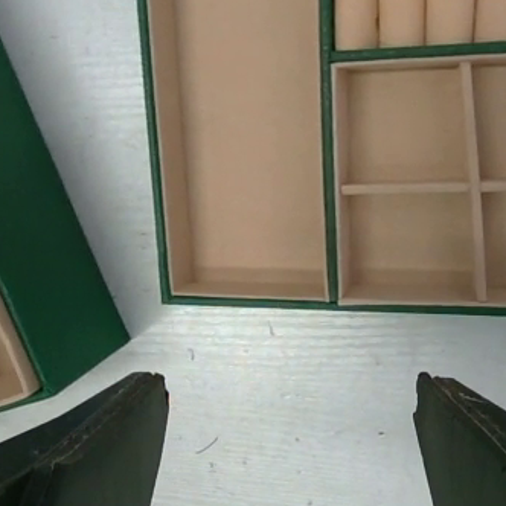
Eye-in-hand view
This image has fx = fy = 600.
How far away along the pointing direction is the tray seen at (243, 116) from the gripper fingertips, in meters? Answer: 0.111 metres
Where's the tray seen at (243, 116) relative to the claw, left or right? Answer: left
